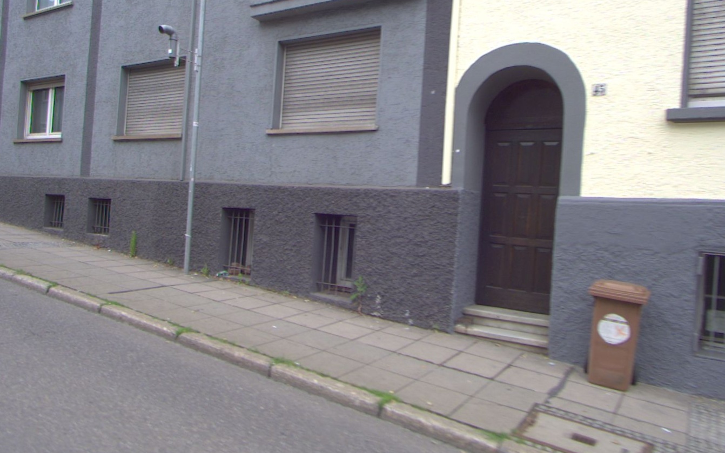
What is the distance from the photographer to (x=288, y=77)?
7.83 meters

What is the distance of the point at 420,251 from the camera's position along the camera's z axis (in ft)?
20.7

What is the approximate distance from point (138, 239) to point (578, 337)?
7.26 metres

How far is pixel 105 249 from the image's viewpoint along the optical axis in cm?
975

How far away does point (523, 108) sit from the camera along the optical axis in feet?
20.9

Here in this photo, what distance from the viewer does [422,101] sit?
21.3 ft

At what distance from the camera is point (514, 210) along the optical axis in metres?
6.41

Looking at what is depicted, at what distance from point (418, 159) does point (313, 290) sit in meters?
2.24

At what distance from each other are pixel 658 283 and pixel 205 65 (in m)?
7.08

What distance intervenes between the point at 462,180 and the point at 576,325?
196cm

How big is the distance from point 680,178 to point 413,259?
2.91 meters

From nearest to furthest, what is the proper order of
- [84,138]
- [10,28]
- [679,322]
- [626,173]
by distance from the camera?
[679,322], [626,173], [84,138], [10,28]

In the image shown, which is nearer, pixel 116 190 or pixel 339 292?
pixel 339 292

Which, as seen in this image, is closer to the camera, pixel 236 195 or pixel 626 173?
pixel 626 173

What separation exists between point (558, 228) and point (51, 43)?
10827 millimetres

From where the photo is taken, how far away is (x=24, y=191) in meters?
11.4

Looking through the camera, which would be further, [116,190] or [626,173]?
[116,190]

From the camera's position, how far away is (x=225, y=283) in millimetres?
7951

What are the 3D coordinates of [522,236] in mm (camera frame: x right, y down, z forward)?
(1914, 118, 6349)

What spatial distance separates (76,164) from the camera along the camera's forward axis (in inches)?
414

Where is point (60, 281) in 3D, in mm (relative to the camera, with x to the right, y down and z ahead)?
(-3938, 691, 7077)

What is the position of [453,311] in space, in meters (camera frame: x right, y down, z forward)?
(1.04, 0.93, 6.09)

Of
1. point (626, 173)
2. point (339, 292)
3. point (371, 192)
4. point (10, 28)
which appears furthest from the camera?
point (10, 28)
